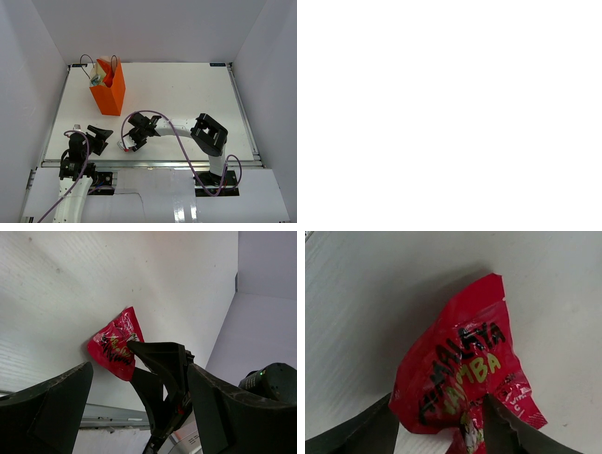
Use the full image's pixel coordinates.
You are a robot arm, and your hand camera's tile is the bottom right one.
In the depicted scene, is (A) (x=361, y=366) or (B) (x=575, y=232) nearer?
(A) (x=361, y=366)

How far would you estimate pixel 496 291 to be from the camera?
153mm

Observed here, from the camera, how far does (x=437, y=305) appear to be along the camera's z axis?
0.503ft

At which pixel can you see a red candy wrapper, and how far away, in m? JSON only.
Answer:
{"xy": [463, 363], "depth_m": 0.155}

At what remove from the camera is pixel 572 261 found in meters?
0.171

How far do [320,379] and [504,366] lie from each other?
9.9 centimetres

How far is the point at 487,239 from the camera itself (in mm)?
154

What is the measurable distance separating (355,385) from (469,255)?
0.294 ft

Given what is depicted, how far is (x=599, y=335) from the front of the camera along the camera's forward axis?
19.0 centimetres

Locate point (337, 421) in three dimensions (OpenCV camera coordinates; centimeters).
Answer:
(-6.2, 4.2, 15.0)

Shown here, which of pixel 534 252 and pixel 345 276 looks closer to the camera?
pixel 345 276

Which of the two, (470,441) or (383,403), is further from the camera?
(470,441)

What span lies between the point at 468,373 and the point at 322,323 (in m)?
0.077

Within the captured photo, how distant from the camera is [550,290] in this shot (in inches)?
6.74

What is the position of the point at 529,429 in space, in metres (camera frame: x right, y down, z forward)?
(0.025, 0.029, 0.093)

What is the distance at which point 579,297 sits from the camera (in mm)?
178

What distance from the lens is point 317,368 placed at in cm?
14.2

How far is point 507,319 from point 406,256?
0.206ft
